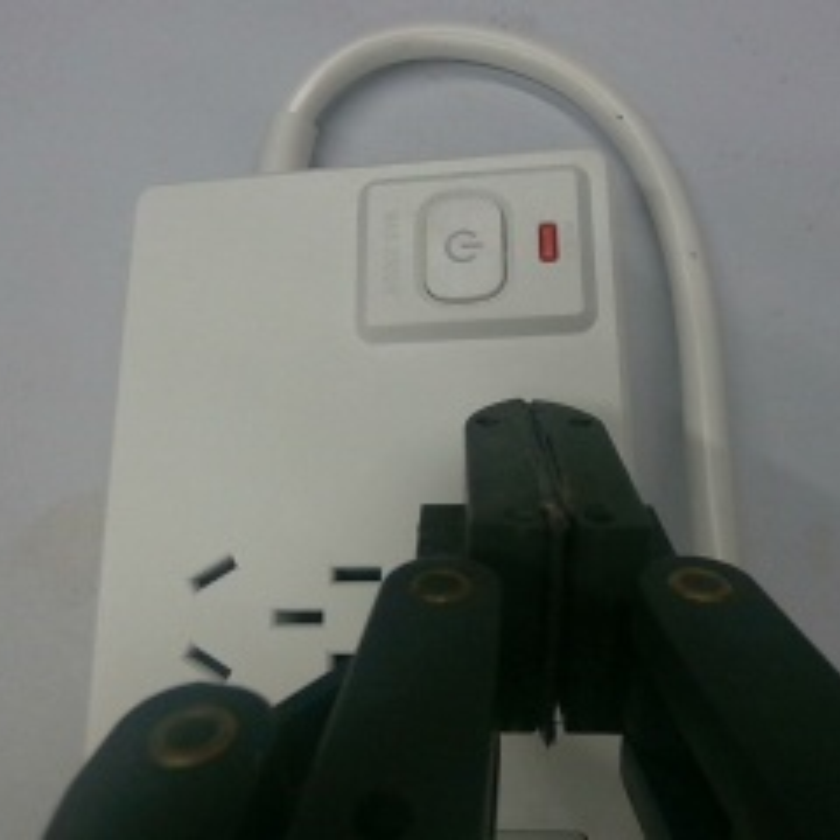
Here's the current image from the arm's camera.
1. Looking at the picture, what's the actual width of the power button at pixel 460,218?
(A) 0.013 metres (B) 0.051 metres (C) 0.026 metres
(A)
